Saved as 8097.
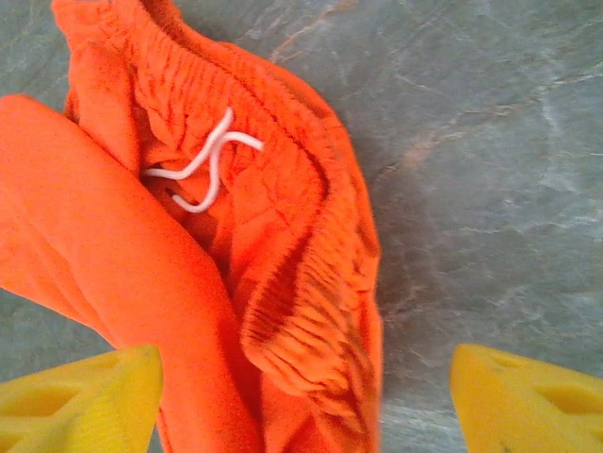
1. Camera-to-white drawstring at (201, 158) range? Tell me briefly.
About 21.8cm from the camera.
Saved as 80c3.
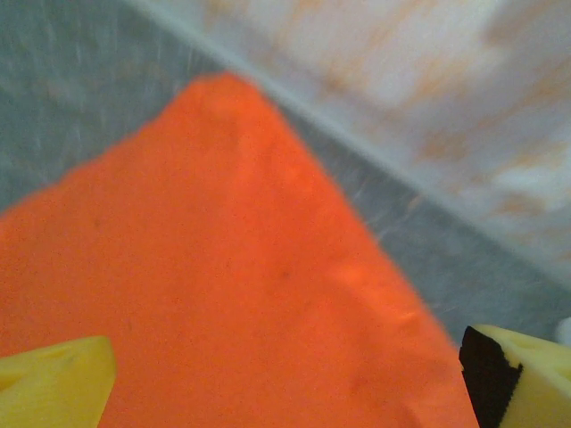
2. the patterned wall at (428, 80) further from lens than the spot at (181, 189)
yes
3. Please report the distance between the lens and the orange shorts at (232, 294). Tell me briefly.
Estimated at 26.8cm.
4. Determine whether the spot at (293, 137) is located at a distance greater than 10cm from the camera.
yes
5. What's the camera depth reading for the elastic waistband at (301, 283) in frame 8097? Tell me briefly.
Close to 12.1cm.
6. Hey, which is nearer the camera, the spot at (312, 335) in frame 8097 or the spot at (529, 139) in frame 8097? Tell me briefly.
The spot at (312, 335) in frame 8097 sits closer.
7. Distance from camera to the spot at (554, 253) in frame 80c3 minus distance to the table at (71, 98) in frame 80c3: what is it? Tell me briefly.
It's 21.7cm deeper.
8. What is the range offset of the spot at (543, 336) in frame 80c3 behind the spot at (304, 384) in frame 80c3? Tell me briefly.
Approximately 17.4cm.
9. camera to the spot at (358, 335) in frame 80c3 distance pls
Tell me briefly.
That's 30.5cm.
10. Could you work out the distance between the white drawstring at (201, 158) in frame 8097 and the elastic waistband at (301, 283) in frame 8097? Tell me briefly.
Straight line: 12.8cm.
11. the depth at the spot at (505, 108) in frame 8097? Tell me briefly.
Depth: 17.5cm.
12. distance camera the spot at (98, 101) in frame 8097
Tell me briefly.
Depth: 23.2cm.
